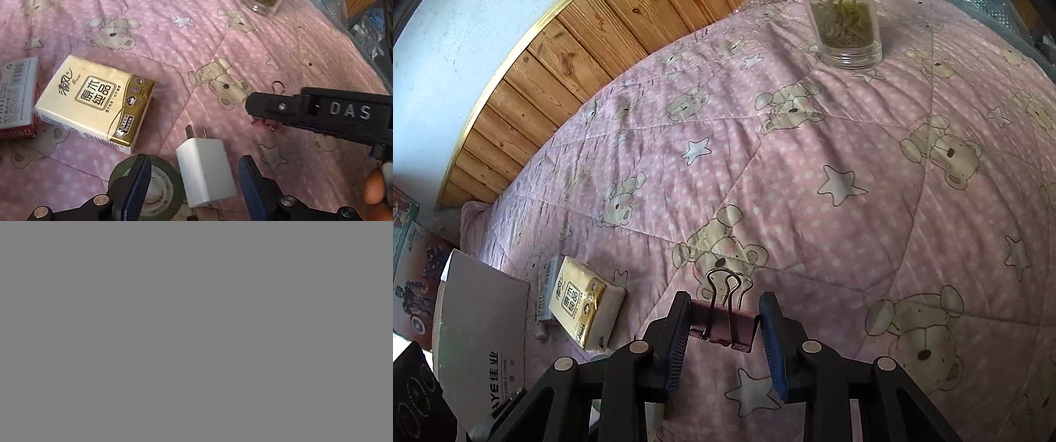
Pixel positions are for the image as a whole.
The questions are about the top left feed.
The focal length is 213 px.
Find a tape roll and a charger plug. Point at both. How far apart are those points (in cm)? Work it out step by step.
Tape roll: at (157, 203), depth ≈ 12.5 cm
Charger plug: at (206, 172), depth ≈ 12.2 cm
Offset in the image plane ≈ 3.8 cm
Depth offset = 12.5 − 12.2 = 0.3 cm
Total distance = √(offset in the image plane² + depth offset²) = √(3.8² + 0.3²) = 3.8 cm
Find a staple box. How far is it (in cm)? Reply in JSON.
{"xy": [15, 98], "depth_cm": 11.6}
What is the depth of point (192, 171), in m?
0.124
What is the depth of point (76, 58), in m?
0.141
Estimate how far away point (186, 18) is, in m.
0.255
